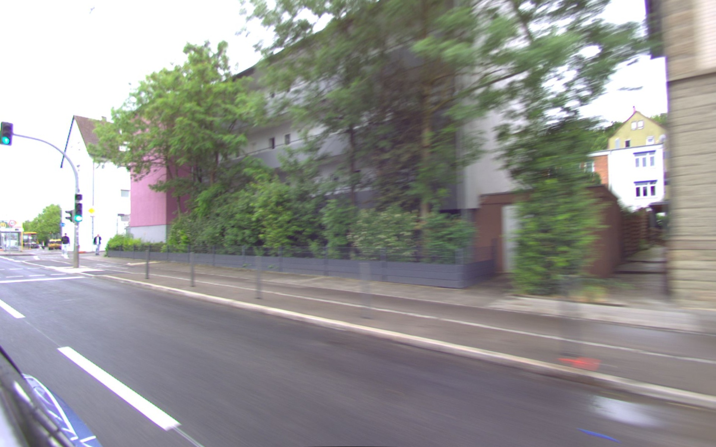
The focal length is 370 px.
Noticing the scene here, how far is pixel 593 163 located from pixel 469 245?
349cm

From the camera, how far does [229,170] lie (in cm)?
1926

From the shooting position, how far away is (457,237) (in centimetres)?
1001

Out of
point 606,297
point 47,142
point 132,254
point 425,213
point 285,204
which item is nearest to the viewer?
point 606,297

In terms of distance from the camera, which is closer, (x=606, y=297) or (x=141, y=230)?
(x=606, y=297)

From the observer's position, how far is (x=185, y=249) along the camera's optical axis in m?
20.0

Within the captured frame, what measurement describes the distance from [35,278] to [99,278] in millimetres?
2759

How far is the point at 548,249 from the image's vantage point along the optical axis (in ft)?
27.6

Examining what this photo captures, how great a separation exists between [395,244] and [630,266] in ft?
26.2

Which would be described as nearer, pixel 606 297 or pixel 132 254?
pixel 606 297

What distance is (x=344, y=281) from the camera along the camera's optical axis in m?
12.1

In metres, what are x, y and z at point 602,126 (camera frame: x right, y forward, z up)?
(5.73, 8.54, 2.13)

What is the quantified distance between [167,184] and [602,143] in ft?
66.9

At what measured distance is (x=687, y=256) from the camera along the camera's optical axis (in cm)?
726

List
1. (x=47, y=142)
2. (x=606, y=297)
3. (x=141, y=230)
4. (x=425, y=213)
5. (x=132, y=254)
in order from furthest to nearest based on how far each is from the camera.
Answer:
(x=141, y=230)
(x=132, y=254)
(x=47, y=142)
(x=425, y=213)
(x=606, y=297)

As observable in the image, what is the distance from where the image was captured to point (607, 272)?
33.8 feet

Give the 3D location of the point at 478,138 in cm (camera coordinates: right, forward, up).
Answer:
(432, 1272, 280)

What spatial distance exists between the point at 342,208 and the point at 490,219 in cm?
513

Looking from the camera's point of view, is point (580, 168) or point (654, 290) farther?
point (654, 290)

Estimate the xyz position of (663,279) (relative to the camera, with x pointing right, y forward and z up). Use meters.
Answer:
(8.14, 9.72, -1.46)

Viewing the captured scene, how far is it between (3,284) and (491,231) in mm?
15824

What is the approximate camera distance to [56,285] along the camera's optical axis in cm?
1170

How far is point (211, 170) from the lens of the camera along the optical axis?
17.5 m
